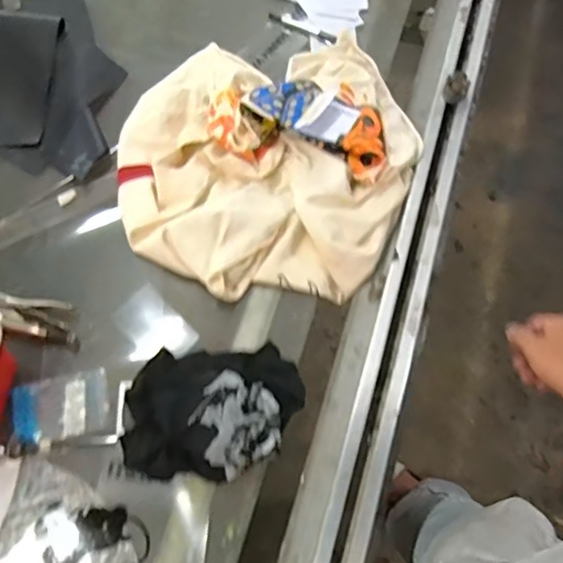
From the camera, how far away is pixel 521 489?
128.9 centimetres

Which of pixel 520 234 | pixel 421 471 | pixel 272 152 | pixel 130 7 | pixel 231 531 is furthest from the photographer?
pixel 520 234

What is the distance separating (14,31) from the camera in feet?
2.73

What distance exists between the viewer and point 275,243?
718 mm

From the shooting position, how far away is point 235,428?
23.45 inches

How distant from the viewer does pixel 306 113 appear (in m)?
0.73

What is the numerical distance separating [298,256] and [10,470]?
16.22 inches

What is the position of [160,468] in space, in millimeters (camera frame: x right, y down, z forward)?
(-134, 208, 630)

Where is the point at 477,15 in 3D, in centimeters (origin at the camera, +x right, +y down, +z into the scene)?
(29.5, -40.0, 83.4)

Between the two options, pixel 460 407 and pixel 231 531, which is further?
pixel 460 407

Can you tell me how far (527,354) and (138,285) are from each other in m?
0.47

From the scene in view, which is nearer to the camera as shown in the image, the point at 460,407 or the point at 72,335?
the point at 72,335

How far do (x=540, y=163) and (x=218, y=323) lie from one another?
4.073 feet

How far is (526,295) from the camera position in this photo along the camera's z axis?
4.766 ft

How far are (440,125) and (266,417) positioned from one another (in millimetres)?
464

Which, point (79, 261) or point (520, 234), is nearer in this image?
point (79, 261)

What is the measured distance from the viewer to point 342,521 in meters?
0.59

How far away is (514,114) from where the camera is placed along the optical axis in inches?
61.88

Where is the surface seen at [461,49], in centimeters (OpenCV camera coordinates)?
(26.3, -33.8, 80.9)

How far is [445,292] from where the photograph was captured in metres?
1.47

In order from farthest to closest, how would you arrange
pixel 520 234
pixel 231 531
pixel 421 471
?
pixel 520 234 > pixel 421 471 > pixel 231 531

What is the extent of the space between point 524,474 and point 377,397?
2.804 feet

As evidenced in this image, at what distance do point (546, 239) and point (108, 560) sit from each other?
4.328 ft
